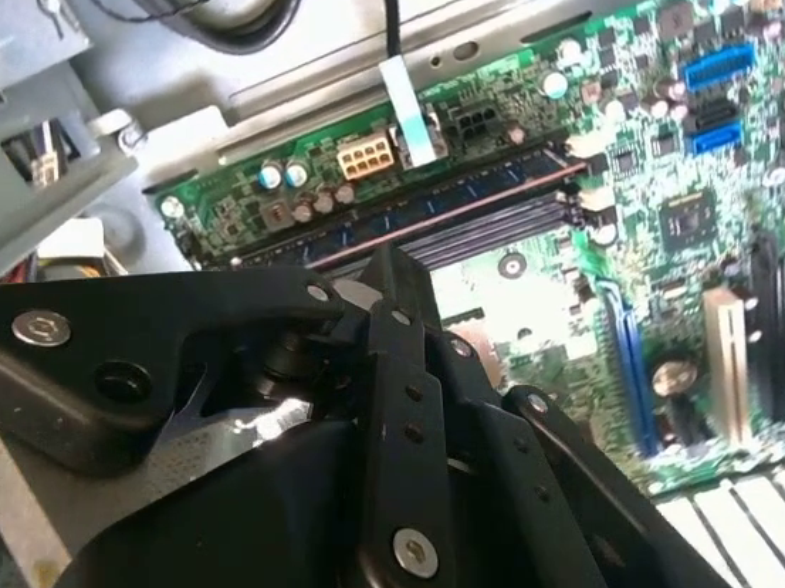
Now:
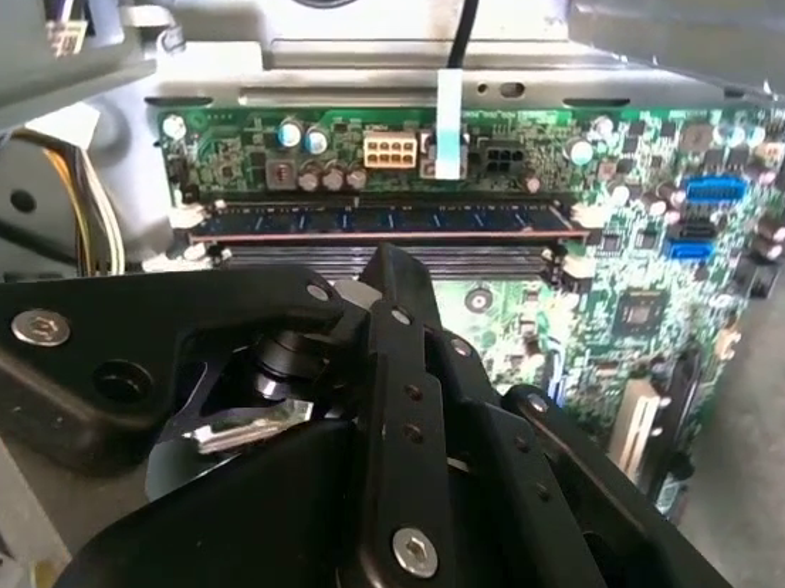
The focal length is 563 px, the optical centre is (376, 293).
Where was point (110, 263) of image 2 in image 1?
hidden
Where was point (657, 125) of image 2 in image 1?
[628, 25]
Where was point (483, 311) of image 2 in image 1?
[520, 275]
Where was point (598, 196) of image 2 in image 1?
[594, 120]
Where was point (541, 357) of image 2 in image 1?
[596, 300]
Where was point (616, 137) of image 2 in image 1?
[589, 54]
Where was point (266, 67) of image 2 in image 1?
[230, 124]
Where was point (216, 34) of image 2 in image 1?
[179, 111]
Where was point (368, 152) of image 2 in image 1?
[345, 166]
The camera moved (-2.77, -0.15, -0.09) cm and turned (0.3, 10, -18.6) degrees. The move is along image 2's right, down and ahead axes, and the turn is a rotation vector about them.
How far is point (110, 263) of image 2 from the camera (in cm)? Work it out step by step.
In image 1: hidden, so can't triangulate
Depth ≈ 23.3 cm
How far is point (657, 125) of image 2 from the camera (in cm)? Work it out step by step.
In image 1: (628, 25)
Lens distortion: small
With the camera's turn undone = (628, 25) rotated by (-0.3, -10, 18.6) degrees = (584, 119)
Disparity in x = 584 - 657 = -73 px
Pixels from centre = 584 - 376 = 208 px
Depth = (focal length * move right - pixels from centre * move ahead) / disparity = (563 * (-2.77) - 208 * (-0.09)) / (-73) = (-1559.51 - (-18.72)) / (-73) = -1540.79 / (-73) = 21.1 cm
